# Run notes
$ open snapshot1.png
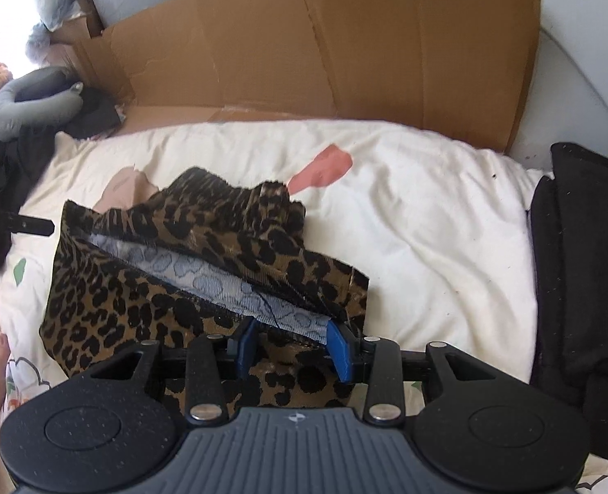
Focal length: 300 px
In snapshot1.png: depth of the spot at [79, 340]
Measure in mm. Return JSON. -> {"value_mm": 226}
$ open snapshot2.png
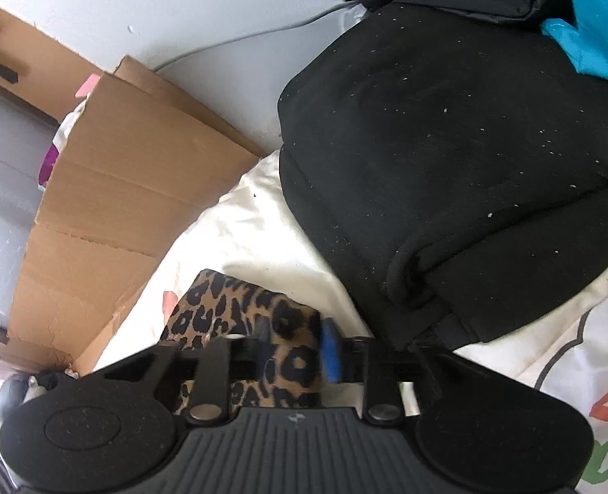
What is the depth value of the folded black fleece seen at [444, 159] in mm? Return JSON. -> {"value_mm": 145}
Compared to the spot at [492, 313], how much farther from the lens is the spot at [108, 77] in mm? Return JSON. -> {"value_mm": 79}
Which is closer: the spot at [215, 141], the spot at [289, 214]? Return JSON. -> {"value": "spot at [289, 214]"}
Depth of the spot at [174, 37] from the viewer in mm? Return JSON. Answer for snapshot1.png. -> {"value_mm": 421}
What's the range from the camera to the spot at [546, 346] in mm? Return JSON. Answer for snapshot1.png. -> {"value_mm": 167}
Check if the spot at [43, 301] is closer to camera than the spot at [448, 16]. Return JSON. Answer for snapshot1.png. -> {"value": false}
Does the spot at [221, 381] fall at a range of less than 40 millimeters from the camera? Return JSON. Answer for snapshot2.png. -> {"value": false}
